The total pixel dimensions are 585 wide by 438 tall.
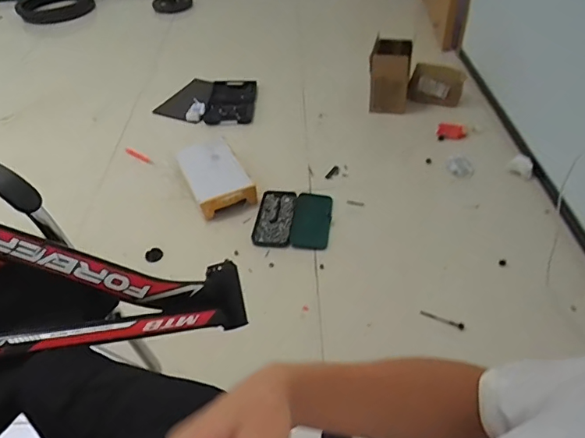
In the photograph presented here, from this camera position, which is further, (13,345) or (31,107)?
(31,107)

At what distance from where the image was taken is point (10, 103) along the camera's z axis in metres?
2.291

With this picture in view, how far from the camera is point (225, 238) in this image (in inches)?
59.31

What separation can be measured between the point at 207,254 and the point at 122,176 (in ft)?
1.875

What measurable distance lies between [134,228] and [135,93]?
88.5cm

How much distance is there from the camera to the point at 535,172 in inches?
63.85

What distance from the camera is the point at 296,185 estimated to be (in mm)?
1897

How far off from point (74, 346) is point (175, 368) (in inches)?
21.50

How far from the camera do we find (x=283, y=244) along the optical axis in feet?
4.851

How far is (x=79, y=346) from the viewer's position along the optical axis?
71.5 cm

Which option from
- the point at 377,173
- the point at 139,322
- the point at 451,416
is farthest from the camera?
the point at 377,173

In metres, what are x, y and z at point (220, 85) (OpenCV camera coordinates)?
(-0.332, -0.615, 2.157)

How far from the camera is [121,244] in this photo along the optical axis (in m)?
1.598

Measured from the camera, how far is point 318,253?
1457mm

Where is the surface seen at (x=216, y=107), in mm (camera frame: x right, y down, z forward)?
(-333, -487, 2055)

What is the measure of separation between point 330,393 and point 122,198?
152.9cm

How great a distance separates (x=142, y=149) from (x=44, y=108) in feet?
2.295

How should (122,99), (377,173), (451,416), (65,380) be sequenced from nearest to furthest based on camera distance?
(451,416) < (65,380) < (377,173) < (122,99)

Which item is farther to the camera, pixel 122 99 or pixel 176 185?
pixel 122 99

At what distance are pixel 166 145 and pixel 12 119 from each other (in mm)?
843

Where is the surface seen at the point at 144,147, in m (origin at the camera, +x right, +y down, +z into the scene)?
(-0.598, -0.289, 1.896)

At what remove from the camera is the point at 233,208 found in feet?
5.149

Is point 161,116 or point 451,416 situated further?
point 161,116
